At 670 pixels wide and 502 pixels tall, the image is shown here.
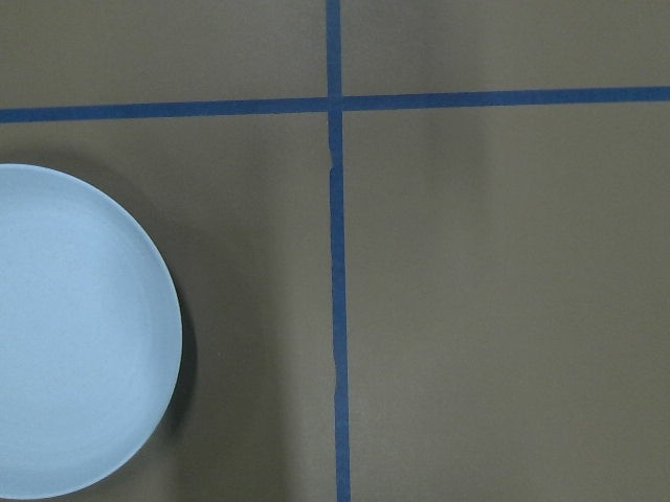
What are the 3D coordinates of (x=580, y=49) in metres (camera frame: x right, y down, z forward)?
(0.171, -0.140, 0.338)

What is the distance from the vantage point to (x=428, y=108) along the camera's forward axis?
34.1cm

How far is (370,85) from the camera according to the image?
1.119ft

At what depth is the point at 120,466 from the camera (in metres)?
0.329

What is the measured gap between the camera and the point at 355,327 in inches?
13.68

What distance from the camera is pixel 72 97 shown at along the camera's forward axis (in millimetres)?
345

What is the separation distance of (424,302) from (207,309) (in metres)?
0.156

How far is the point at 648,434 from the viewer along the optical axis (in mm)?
347

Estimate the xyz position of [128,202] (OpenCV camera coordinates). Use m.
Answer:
(-0.149, -0.034, 0.348)

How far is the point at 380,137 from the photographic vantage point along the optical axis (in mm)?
342

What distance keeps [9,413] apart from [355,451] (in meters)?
0.253

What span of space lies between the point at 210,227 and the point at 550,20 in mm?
280

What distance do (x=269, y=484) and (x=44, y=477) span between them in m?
0.158

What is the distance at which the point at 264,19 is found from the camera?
34.1cm

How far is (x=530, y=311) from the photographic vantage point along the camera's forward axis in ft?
1.131

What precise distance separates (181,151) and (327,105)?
4.28 inches

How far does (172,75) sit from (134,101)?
3.3 cm

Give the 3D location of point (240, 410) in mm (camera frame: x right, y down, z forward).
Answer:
(-70, 117, 351)
